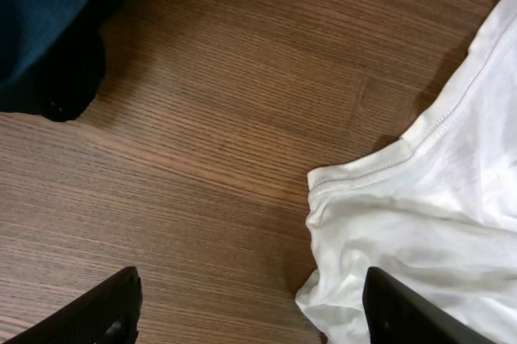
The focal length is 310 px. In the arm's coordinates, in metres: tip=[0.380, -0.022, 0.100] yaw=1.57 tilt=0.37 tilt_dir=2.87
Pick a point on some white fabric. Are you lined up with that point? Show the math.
White fabric: pixel (438, 210)
Spot straight below the gripper: (236, 207)
Error right in the picture ≈ 0.146 m
Error up in the picture ≈ -0.005 m
Picture right, in the arm's axes = (cos(yaw), sin(yaw)) = (cos(1.57), sin(1.57)) = (0.001, 1.000)
Picture up, in the arm's axes = (-sin(yaw), cos(yaw)) = (-1.000, 0.001)
Move = error right · picture right + error up · picture up = 0.146 · (0.001, 1.000) + (-0.005) · (-1.000, 0.001) = (0.005, 0.146) m
Goal = tip + move = (0.380, -0.022) + (0.005, 0.146) = (0.385, 0.124) m
Length of the move = √(0.005² + 0.146²) = 0.146 m
Lined up (within 0.02 m)? 0.146 ≥ 0.02, so no
